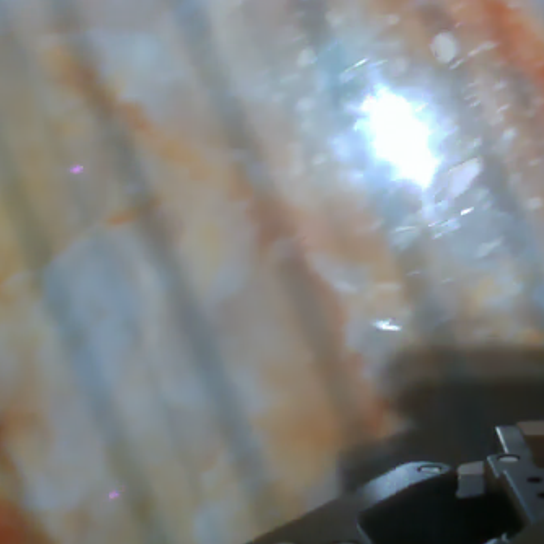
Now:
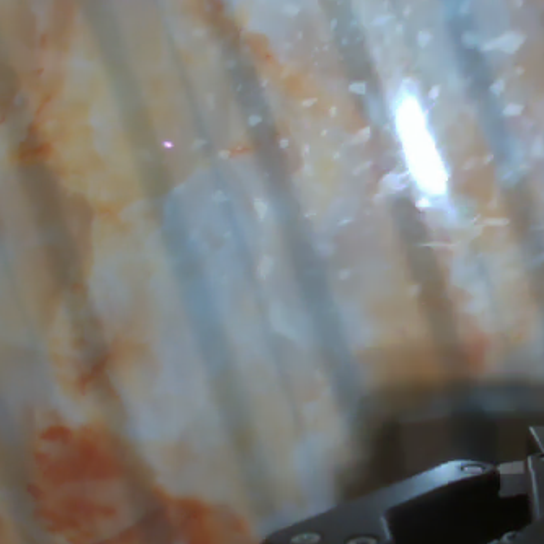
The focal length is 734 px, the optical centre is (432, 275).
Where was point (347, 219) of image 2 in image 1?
[235, 287]
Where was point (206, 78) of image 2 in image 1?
[82, 147]
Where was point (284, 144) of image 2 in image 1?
[164, 212]
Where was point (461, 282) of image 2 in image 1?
[353, 348]
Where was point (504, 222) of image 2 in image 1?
[396, 286]
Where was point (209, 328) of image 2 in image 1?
[98, 398]
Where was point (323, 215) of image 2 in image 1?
[210, 284]
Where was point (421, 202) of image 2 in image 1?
[310, 269]
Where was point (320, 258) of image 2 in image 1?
[208, 327]
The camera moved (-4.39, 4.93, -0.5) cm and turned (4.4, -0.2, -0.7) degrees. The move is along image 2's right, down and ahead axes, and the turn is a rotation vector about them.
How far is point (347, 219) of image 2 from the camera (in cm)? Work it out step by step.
Match in image 1: (235, 287)
Lens distortion: small
Corrected for the turn = (235, 287) rotated by (-4.4, 0.2, 0.7) degrees = (236, 341)
Parallax in y = 341 - 219 = 122 px
Pixels from centre = 341 - 275 = 66 px
Depth = (focal length * move down - pixels from centre * move ahead) / parallax = (734 * 4.93 - 66 * (-0.5)) / 122 = (3618.62 - (-33)) / 122 = 3651.62 / 122 = 29.9 cm
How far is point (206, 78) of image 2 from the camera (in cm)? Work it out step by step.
Match in image 1: (82, 147)
Lens distortion: small
Corrected for the turn = (82, 147) rotated by (-4.4, 0.2, 0.7) degrees = (90, 200)
Parallax in y = 200 - 78 = 122 px
Pixels from centre = 200 - 275 = -75 px
Depth = (focal length * move down - pixels from centre * move ahead) / parallax = (734 * 4.93 - (-75) * (-0.5)) / 122 = (3618.62 - 37.5) / 122 = 3581.12 / 122 = 29.4 cm
